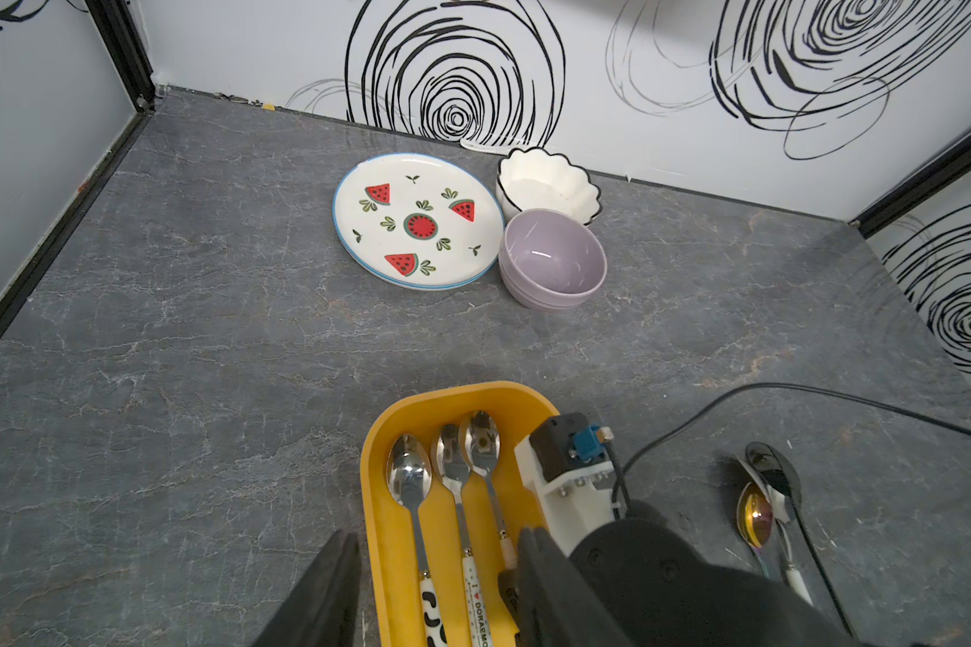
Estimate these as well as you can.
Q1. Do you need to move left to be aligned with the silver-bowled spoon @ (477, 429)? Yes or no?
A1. no

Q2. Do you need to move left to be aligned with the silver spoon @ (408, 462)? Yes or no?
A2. yes

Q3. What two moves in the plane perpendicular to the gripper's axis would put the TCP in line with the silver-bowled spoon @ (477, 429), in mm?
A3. It's 33mm to the right and 128mm down in the gripper's frame.

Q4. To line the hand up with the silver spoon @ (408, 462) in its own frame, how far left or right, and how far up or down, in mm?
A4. In the gripper's frame, pointing the fingers straight at the silver spoon @ (408, 462) calls for a shift of 23mm to the left and 145mm down.

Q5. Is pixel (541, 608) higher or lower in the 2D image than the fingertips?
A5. In the 2D image, pixel (541, 608) appears lower than the fingertips.

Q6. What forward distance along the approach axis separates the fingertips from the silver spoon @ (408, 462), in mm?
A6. Looks like 170mm.

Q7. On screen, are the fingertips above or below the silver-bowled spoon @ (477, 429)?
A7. The fingertips appear below the silver-bowled spoon @ (477, 429) in the camera image.

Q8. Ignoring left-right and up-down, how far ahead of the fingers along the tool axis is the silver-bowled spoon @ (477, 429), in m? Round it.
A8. Close to 0.19m.

